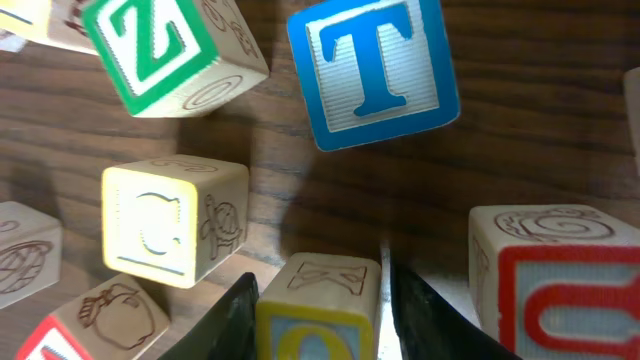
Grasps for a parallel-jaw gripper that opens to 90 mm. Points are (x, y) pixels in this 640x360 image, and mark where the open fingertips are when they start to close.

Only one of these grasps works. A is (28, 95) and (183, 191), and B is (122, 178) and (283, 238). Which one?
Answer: B

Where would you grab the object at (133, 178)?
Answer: [[118, 150], [296, 193]]

